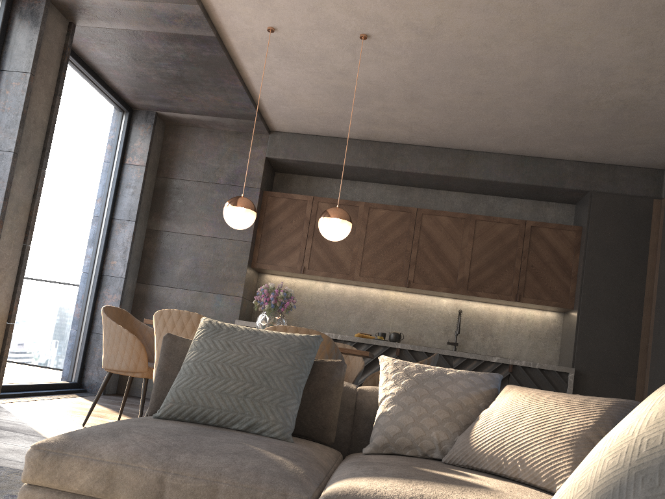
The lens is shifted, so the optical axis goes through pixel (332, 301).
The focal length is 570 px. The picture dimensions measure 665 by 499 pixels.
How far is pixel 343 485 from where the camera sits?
62.8 inches

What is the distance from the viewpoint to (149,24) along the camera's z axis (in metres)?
4.39

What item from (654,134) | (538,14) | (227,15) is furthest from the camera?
(654,134)

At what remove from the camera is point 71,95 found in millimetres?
5104

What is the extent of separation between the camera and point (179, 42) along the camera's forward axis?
459 cm

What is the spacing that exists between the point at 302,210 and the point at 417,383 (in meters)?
4.29

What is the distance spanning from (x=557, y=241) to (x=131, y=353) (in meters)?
4.33

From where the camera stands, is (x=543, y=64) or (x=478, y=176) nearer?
(x=543, y=64)

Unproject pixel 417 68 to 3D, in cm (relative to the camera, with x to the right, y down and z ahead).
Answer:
(67, -185, 454)

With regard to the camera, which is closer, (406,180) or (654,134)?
(654,134)

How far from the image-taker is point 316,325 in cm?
644

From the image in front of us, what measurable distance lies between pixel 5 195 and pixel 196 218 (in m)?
2.35

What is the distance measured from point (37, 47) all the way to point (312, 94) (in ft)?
7.34

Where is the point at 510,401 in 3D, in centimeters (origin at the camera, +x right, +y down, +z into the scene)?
(64, 35, 205)

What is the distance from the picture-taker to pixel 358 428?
235cm

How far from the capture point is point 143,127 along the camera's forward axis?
6.07 metres

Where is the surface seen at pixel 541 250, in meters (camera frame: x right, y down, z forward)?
(2.16, -0.53, 5.92)

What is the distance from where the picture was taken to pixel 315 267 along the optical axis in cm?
617

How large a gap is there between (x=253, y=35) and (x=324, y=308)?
2994 mm

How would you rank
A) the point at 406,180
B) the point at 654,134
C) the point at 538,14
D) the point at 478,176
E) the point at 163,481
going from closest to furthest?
the point at 163,481, the point at 538,14, the point at 654,134, the point at 478,176, the point at 406,180

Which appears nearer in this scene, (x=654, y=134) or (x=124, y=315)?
(x=124, y=315)

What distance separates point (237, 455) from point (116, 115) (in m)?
5.20

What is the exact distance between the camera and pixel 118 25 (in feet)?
14.7
